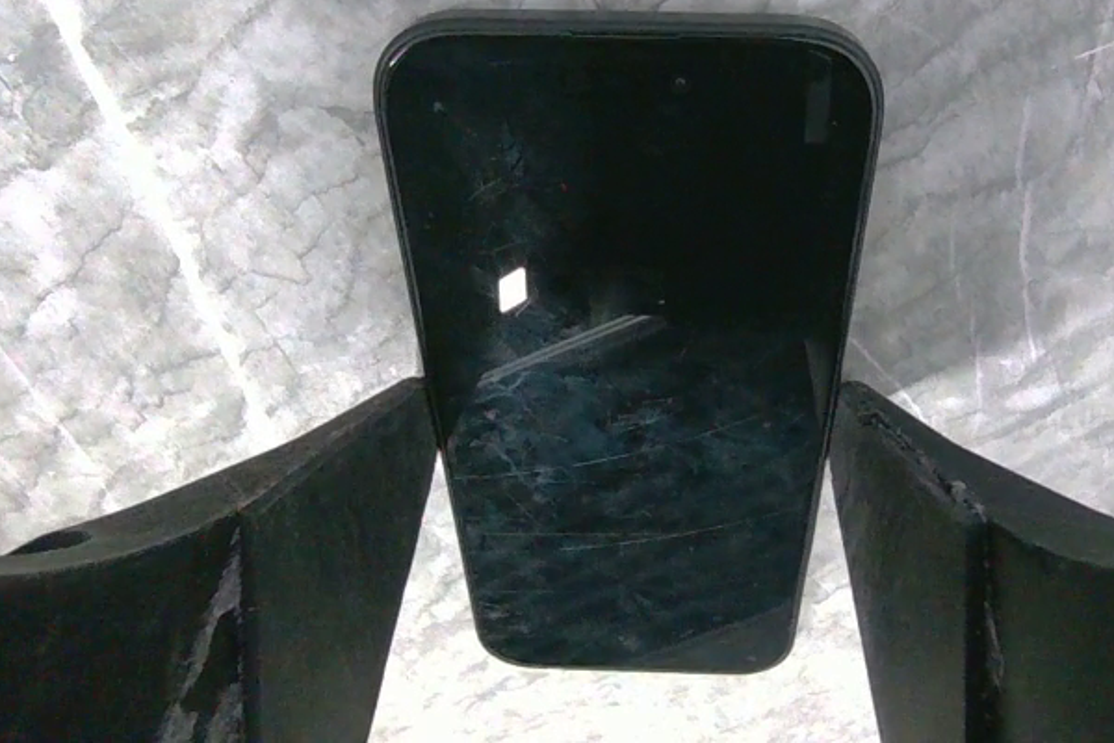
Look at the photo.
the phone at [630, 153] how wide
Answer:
Probably around 7.1 cm.
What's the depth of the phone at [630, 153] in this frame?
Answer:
The depth is 11.8 cm.
